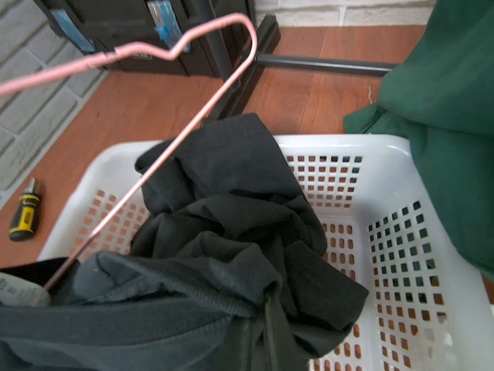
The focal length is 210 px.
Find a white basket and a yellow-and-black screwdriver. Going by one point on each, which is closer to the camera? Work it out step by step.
White basket: at (424, 326), depth ≈ 14.6 cm
Yellow-and-black screwdriver: at (25, 220), depth ≈ 34.7 cm
Comparison: 14.6 < 34.7
Closer to the camera: white basket
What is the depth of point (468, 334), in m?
0.12
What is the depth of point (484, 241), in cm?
11.5
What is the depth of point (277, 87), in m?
0.38
